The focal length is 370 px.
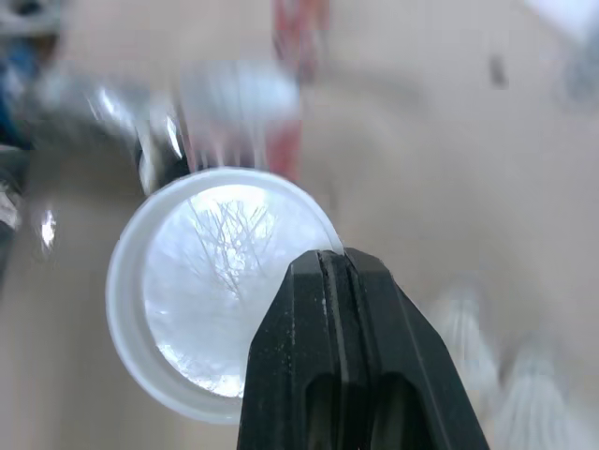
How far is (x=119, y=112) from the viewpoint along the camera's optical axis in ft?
0.980

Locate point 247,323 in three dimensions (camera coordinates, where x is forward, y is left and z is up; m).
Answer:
(0.105, 0.015, -0.028)

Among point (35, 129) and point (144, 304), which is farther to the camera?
point (35, 129)

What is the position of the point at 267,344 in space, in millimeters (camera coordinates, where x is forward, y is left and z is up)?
(62, 6, -20)

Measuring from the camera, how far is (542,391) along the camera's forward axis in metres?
0.247

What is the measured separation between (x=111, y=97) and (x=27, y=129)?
99 millimetres

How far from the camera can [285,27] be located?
1.420ft

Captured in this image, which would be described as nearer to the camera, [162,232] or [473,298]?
[162,232]

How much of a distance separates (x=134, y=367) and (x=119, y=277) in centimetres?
2.5

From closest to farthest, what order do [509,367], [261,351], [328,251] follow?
[261,351], [328,251], [509,367]

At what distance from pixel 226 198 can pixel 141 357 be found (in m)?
0.050

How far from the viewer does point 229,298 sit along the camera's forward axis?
0.351 feet

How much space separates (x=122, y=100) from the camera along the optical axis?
0.992ft

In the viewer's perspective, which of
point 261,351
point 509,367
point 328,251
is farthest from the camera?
point 509,367

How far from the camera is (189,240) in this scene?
0.109m

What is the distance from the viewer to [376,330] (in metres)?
0.062

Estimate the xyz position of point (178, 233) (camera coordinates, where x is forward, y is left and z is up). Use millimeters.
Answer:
(109, 36, -2)

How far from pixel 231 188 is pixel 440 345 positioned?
0.070m

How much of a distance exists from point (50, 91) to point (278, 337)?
33.4 centimetres

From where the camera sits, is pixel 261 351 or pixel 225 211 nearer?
pixel 261 351

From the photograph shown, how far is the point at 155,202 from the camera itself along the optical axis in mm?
107

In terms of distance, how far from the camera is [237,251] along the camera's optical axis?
10.8 centimetres
